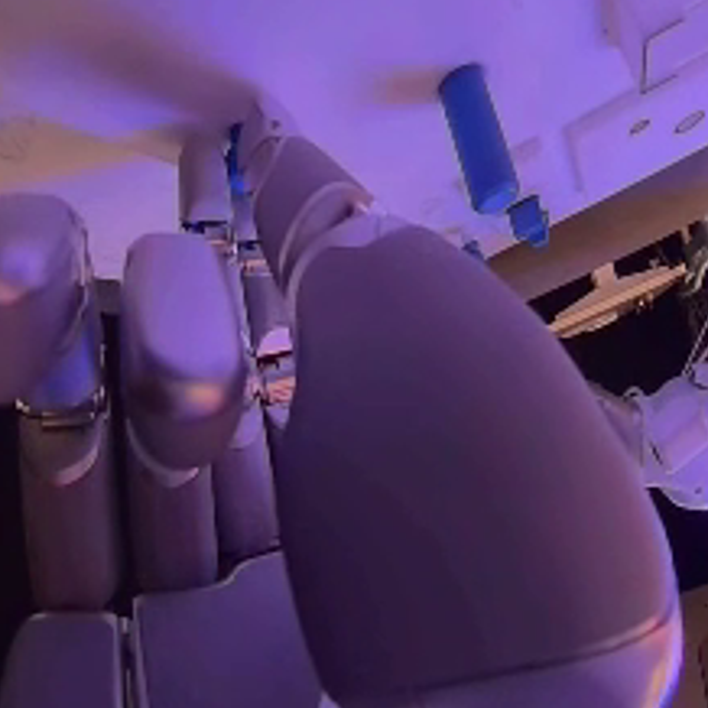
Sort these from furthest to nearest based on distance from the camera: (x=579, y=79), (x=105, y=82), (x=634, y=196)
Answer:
(x=634, y=196) > (x=579, y=79) > (x=105, y=82)

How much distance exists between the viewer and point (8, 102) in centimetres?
9.1

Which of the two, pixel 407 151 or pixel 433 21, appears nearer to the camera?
pixel 433 21

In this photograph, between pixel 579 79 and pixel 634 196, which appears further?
pixel 634 196

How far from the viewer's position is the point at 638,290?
1.351 m

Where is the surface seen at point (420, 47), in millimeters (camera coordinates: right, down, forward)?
(22, -80, 126)

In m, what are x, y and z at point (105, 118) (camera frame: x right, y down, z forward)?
(-0.077, -0.056, 0.112)

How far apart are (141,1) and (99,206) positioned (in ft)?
0.283

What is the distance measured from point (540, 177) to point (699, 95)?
0.108 m

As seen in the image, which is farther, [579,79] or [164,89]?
[579,79]

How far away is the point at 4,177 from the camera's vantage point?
0.116 m

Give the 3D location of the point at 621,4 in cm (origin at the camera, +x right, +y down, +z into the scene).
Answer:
(9.7, -9.7, 11.6)

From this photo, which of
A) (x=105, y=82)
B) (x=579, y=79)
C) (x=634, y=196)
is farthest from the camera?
(x=634, y=196)

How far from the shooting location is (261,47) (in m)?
0.110

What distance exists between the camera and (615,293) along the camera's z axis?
1.405 m

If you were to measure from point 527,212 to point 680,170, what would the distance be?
8.34 inches

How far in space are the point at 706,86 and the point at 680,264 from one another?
4.763 ft

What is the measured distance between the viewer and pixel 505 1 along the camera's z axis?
0.114m

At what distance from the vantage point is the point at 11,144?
10.5 cm

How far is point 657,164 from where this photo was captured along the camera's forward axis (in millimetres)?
274

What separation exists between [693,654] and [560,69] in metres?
2.690

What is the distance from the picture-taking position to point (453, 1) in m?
0.111

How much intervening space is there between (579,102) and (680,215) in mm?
465
